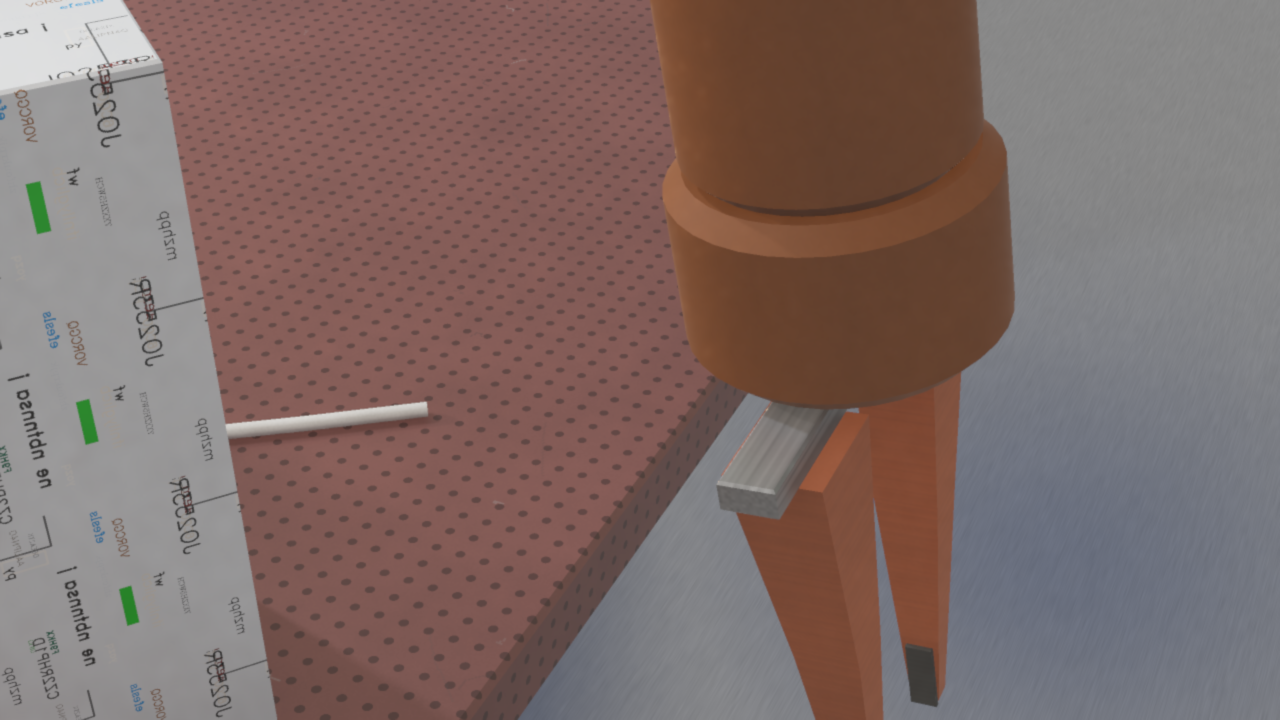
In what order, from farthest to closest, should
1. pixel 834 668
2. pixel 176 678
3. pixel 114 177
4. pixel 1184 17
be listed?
1. pixel 1184 17
2. pixel 176 678
3. pixel 114 177
4. pixel 834 668

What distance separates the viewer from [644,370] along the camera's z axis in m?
0.650

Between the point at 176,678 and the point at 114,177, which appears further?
the point at 176,678

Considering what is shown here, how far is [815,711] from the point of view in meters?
0.344

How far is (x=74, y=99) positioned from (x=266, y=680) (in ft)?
0.591

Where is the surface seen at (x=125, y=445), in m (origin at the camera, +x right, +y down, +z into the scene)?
(-0.124, 0.021, 0.440)

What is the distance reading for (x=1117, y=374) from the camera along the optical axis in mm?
1970

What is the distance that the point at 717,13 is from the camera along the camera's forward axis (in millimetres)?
267

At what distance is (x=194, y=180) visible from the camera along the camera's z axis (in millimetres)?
769

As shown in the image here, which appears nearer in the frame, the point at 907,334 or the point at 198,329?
the point at 907,334

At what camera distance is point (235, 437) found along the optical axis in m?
0.618

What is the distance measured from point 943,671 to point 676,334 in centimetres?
29.5

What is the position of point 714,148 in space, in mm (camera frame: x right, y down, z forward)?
(12, -33, 283)

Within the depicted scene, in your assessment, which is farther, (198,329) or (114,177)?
(198,329)

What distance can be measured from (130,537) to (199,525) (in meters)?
0.017

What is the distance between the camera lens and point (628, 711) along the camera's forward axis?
1.567 meters

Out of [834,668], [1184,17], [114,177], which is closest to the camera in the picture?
[834,668]

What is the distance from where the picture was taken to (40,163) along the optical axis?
394 mm

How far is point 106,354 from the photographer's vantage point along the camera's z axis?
0.425 m

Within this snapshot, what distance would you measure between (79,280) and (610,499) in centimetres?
22.2

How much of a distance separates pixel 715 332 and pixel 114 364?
185mm

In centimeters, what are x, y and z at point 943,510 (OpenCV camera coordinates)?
(6.0, 3.0, 36.3)

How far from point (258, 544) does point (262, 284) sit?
0.510 feet
